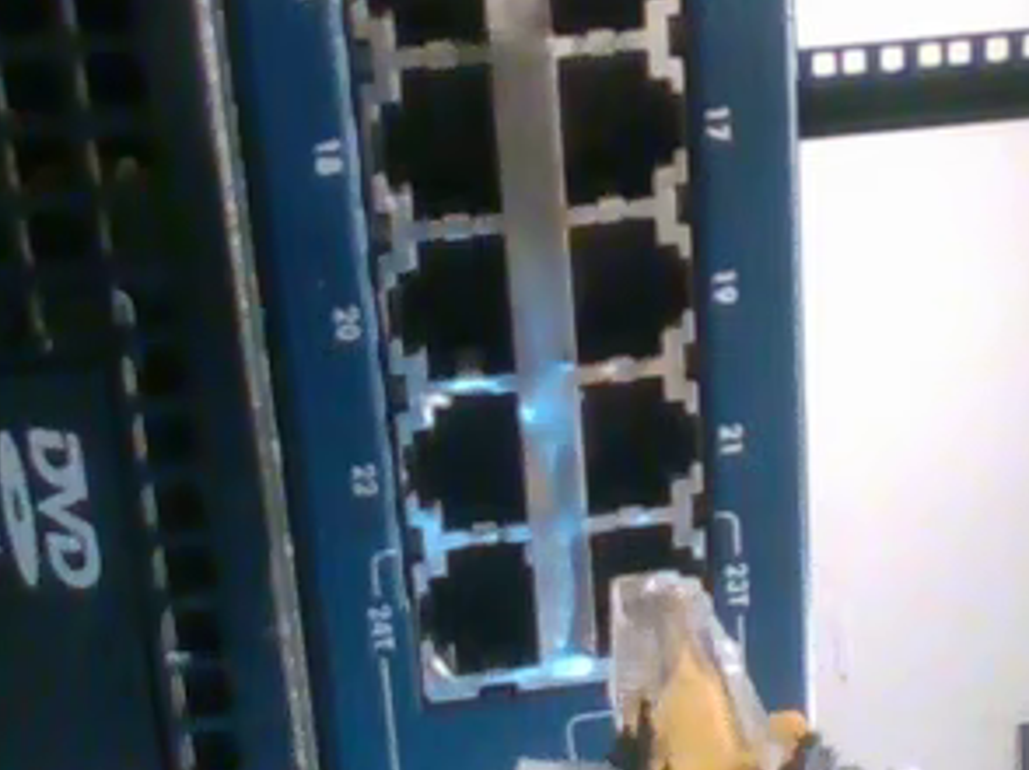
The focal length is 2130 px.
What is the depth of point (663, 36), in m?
0.17
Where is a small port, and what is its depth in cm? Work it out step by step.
Position in the image: (617, 113)
Opposite edges: (618, 54), (627, 197)
Size in the image = sqrt((627 - 618)**2 + (197 - 54)**2) = 143 px
Real size ~ 1.2 cm
Depth = focal length * real size / size in the image = 2130 * 1.2 / 143 = 17.9 cm
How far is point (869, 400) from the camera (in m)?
2.95
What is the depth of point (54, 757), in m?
0.17
